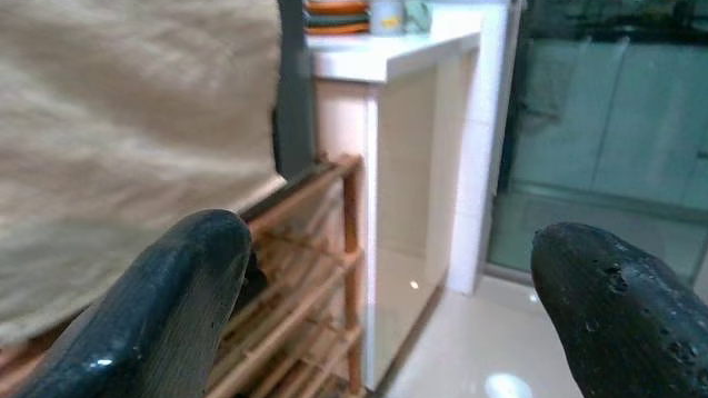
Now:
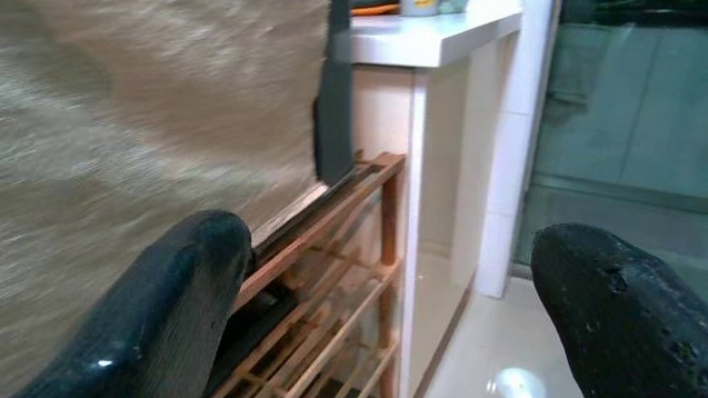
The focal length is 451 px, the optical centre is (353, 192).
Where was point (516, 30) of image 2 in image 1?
[475, 48]
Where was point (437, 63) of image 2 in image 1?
[384, 78]
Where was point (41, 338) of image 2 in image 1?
[55, 271]
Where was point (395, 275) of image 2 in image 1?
[357, 263]
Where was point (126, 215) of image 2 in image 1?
[116, 188]
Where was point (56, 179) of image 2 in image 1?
[67, 159]
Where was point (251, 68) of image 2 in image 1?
[215, 83]
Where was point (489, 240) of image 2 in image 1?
[461, 240]
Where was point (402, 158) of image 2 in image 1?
[358, 158]
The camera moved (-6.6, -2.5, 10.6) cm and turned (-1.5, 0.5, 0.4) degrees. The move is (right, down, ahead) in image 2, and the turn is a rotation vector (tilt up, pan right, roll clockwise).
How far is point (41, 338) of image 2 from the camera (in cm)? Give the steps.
Same point in image 1: (55, 271)
Lens distortion: small
Corrected for the turn = (55, 271) rotated by (1.5, -0.5, -0.4) degrees = (51, 261)
Shift in y = 261 - 338 = -77 px
Pixels from centre = 261 - 192 = 69 px
Depth = (focal length * move down - pixels from centre * move ahead) / shift = (451 * (-2.5) - 69 * 10.6) / (-77) = (-1127.5 - 731.4) / (-77) = -1858.9 / (-77) = 24.1 cm
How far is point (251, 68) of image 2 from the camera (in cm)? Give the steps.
Same point in image 1: (215, 83)
Lens distortion: small
Corrected for the turn = (215, 83) rotated by (1.5, -0.5, -0.4) degrees = (209, 71)
Shift in x = 209 - 251 = -42 px
Pixels from centre = 209 - 353 = -144 px
Depth = (focal length * move right - pixels from centre * move ahead) / shift = (451 * (-6.6) - (-144) * 10.6) / (-42) = (-2976.6 - (-1526.4)) / (-42) = -1450.2 / (-42) = 34.5 cm
